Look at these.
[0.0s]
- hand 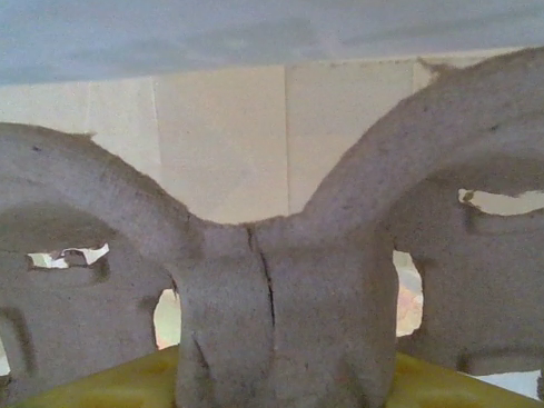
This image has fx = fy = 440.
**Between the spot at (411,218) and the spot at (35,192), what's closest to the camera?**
the spot at (35,192)

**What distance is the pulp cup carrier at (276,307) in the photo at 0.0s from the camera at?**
6.4 cm

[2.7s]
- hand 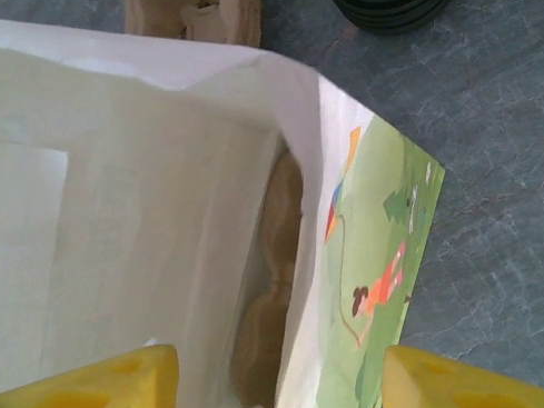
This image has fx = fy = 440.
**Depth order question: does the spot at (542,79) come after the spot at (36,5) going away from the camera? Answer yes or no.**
no

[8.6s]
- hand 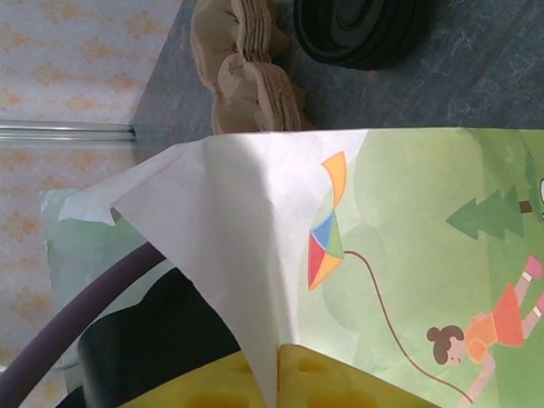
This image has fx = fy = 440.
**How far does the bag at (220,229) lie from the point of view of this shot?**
8.6 cm

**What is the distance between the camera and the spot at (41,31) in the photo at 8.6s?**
67.2 cm

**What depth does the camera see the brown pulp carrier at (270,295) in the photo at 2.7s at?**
31.6 cm

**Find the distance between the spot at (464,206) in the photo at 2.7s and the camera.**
29.7 cm

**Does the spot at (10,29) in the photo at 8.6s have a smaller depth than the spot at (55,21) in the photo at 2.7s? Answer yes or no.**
no

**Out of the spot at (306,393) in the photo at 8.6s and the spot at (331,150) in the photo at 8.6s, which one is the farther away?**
the spot at (331,150) in the photo at 8.6s

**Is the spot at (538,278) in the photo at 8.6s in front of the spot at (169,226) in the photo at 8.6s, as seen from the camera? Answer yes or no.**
no

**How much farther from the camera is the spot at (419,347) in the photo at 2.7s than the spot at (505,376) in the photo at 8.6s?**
14.9 cm

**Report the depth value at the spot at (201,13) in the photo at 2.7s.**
35.9 cm

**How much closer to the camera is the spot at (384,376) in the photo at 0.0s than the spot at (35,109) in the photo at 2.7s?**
8.3 cm

